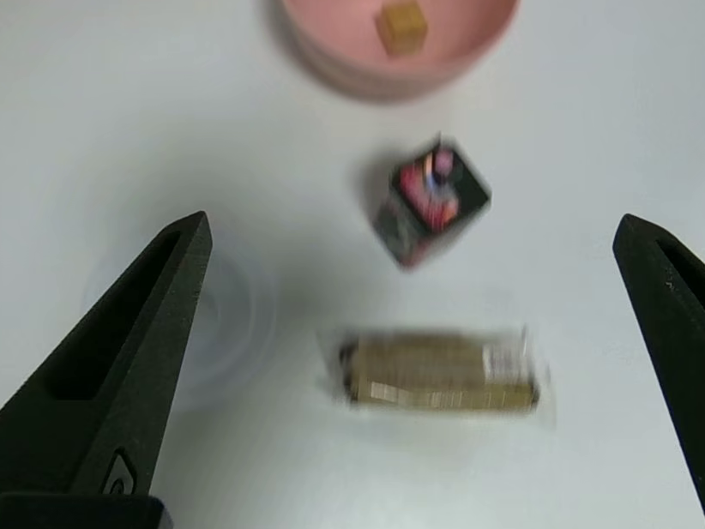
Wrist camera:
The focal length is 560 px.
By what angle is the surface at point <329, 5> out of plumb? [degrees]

54

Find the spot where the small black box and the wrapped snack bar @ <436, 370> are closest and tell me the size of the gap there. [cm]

3.6

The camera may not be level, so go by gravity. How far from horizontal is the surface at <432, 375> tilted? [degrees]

10

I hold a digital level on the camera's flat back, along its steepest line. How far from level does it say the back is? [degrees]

17

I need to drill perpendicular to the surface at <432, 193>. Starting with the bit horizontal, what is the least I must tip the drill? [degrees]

89

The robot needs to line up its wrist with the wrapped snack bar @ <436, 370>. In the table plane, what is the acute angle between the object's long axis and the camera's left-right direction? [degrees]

1

